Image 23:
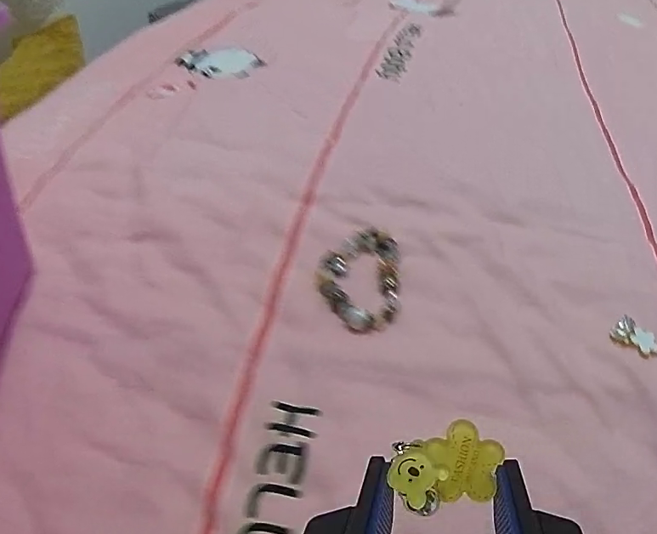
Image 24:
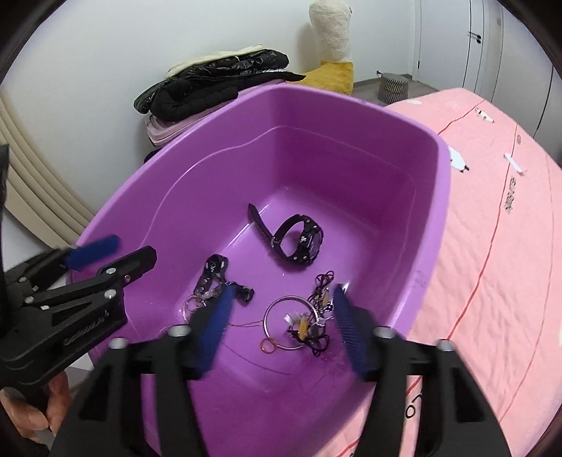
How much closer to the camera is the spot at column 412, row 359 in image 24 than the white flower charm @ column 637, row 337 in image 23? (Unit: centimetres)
19.6 cm

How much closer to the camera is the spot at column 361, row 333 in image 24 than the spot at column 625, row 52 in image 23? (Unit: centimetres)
55.9 cm

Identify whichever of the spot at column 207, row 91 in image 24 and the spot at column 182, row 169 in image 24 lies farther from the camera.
the spot at column 207, row 91 in image 24

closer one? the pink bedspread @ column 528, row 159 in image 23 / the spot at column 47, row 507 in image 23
the spot at column 47, row 507 in image 23

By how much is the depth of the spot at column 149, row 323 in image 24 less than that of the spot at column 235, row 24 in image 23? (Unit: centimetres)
48.7 cm

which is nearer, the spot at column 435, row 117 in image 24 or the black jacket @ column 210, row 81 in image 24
the spot at column 435, row 117 in image 24

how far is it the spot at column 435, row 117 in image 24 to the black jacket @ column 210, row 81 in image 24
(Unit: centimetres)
88.7 cm

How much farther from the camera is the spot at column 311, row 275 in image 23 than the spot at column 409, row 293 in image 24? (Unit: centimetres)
21.6 cm

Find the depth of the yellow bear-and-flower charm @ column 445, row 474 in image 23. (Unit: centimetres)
10.9 cm

